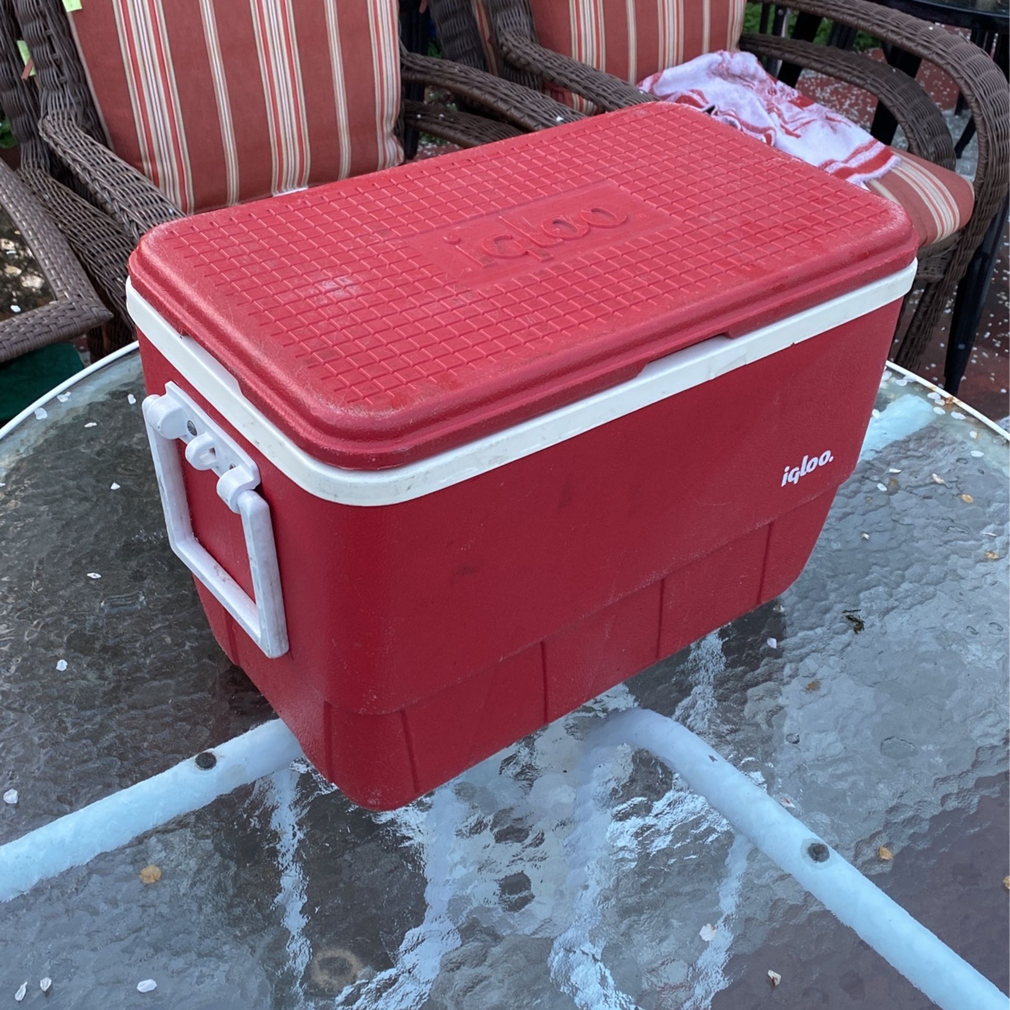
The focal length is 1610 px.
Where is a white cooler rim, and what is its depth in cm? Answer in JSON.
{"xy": [514, 436], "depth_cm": 108.1}
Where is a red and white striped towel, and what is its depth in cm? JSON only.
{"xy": [771, 114], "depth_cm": 247.3}
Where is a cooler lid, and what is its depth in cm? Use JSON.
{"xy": [506, 278], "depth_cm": 115.3}
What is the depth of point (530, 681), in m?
1.27
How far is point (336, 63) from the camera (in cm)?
213.3
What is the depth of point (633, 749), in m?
1.36
